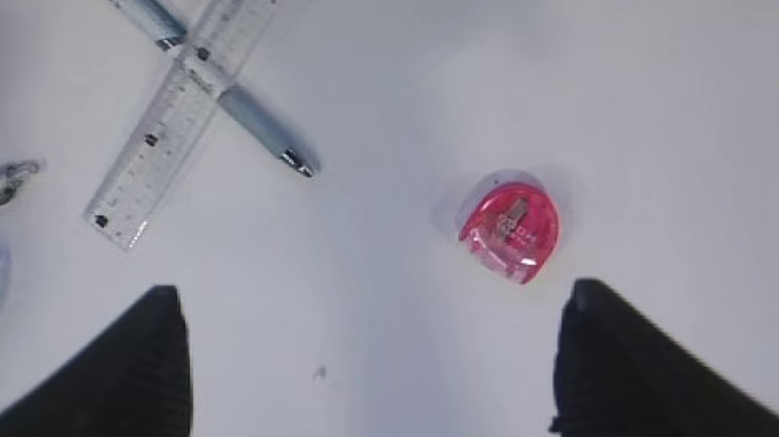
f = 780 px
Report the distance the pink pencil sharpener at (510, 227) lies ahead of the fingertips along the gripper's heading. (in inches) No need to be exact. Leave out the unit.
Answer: 7
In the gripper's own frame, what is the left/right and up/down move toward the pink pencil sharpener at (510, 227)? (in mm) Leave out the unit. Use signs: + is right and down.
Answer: (+65, +100)
